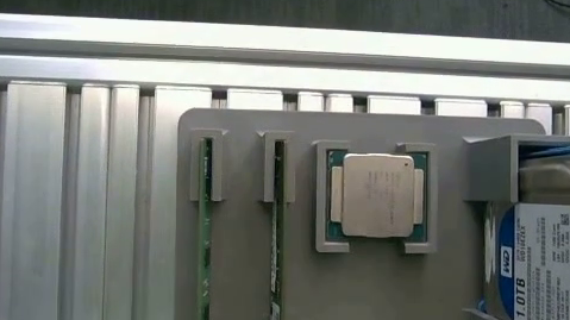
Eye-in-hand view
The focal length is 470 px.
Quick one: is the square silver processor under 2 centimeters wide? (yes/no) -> no
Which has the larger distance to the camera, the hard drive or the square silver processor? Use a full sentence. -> Between the hard drive and the square silver processor, the more distant from the lens is the square silver processor.
